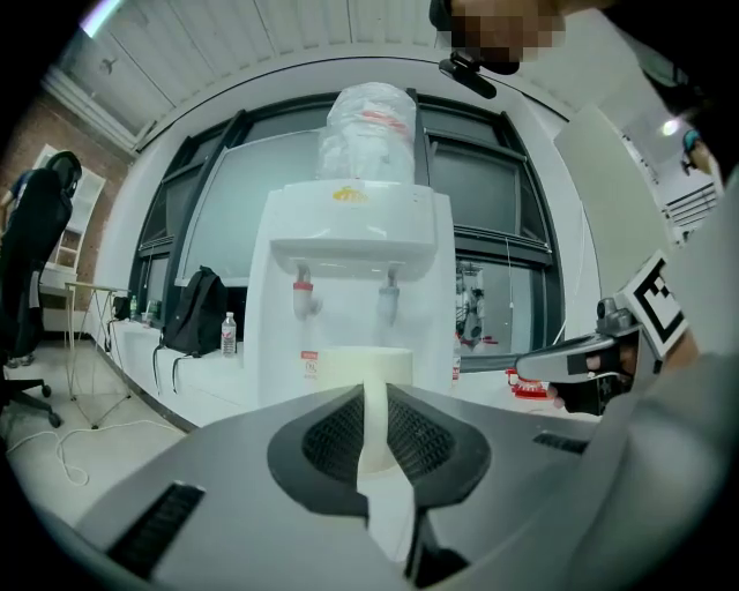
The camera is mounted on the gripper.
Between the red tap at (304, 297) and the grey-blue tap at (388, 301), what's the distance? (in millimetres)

About 99 millimetres

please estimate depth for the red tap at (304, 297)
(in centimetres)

About 19.8 centimetres

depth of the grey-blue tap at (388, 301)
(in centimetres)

About 19.7 centimetres

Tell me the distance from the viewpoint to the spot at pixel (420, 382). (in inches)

About 8.5 inches

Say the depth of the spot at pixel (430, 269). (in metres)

About 0.234 metres

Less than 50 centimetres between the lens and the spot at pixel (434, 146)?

No

